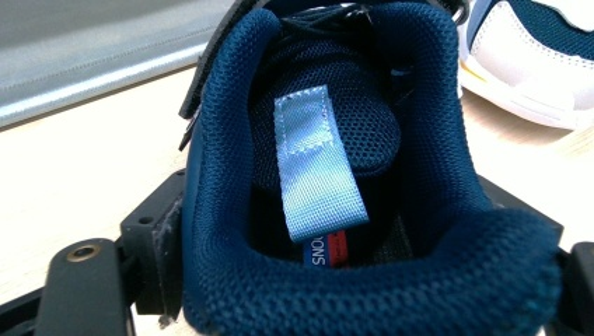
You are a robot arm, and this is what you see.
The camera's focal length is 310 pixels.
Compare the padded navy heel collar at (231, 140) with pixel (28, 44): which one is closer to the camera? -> the padded navy heel collar at (231, 140)
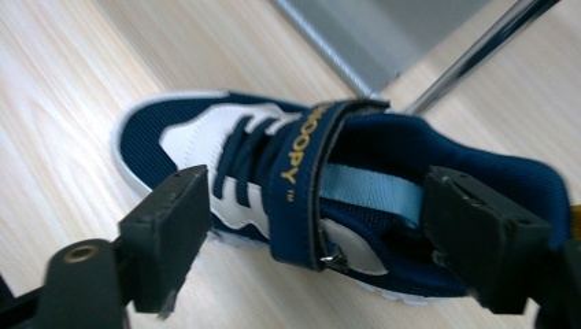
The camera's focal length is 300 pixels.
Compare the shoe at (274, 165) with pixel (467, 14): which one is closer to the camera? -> the shoe at (274, 165)
